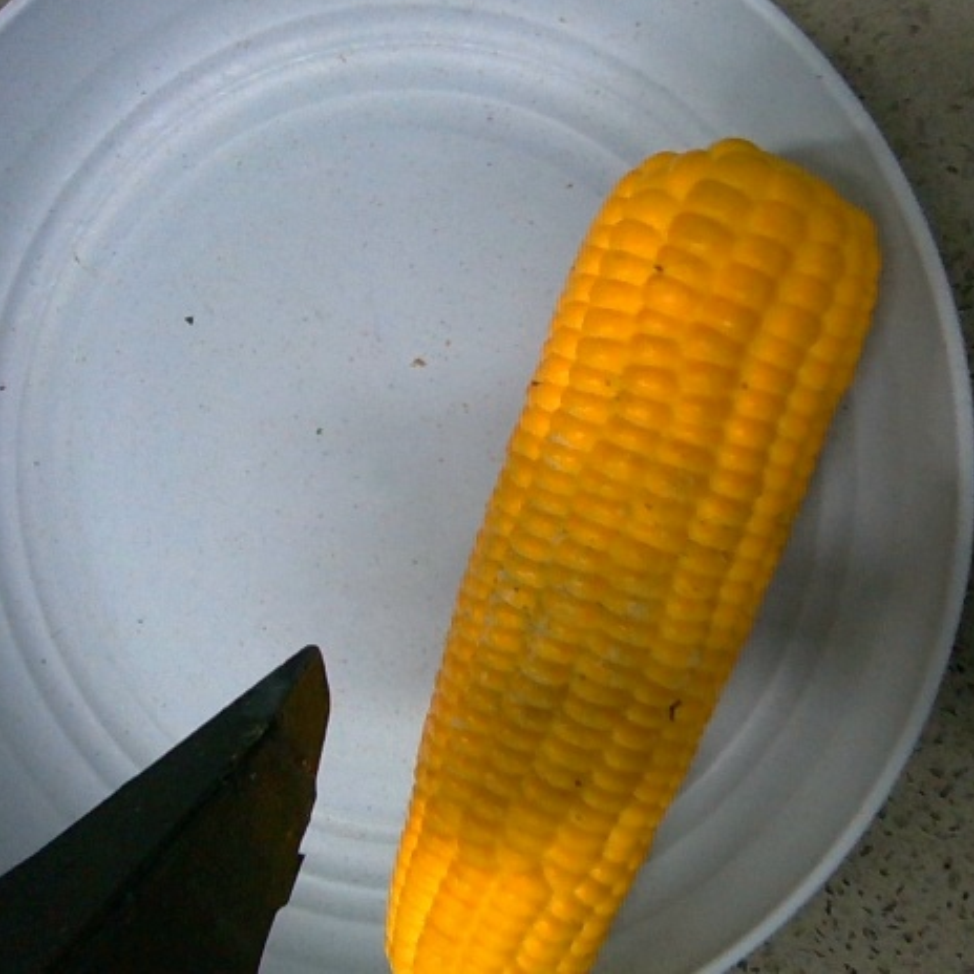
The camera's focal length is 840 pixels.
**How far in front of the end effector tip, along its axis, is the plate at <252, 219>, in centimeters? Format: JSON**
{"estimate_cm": 10}

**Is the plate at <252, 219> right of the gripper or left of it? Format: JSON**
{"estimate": "left"}

